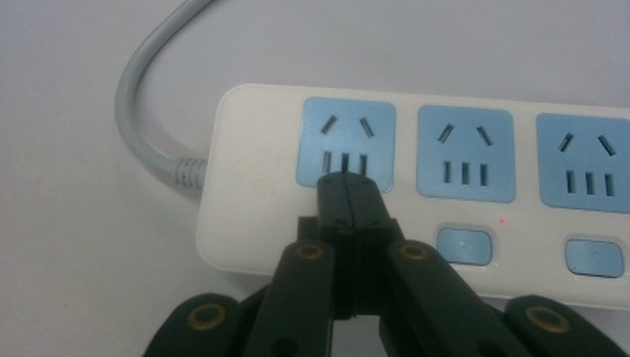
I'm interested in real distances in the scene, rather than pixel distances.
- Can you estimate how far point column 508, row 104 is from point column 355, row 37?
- 7.9cm
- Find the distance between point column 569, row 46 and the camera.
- 15.6cm
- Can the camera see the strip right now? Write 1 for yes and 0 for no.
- 1
